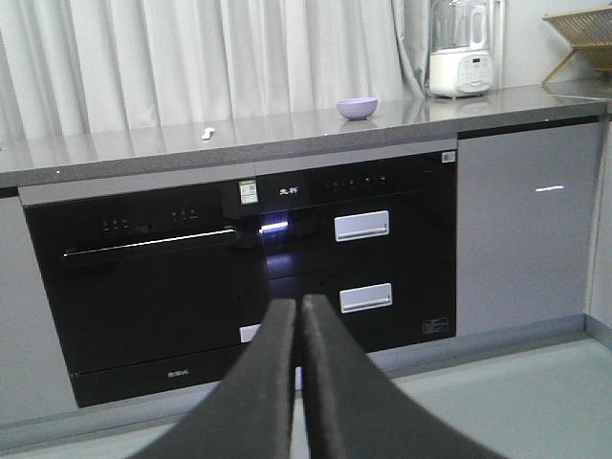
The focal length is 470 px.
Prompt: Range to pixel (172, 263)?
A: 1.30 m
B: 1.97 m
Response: A: 1.30 m

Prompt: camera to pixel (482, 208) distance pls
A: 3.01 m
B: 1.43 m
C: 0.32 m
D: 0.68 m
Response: B: 1.43 m

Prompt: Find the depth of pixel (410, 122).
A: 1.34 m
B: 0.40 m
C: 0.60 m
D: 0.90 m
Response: A: 1.34 m

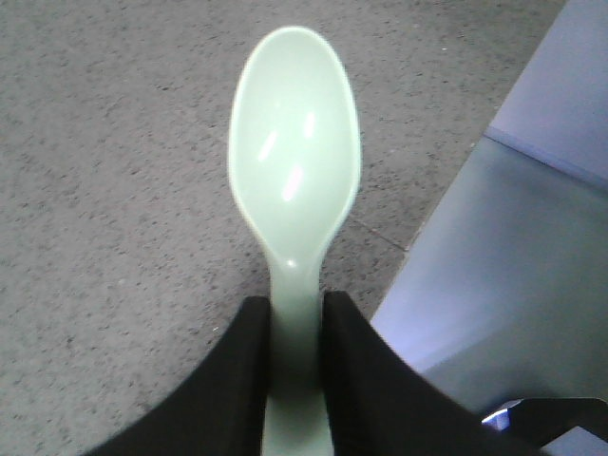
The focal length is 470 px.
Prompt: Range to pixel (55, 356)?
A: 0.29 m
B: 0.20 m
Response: A: 0.29 m

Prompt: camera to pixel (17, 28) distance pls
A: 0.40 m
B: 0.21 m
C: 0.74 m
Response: A: 0.40 m

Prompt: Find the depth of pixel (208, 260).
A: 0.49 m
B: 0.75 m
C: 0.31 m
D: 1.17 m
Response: C: 0.31 m

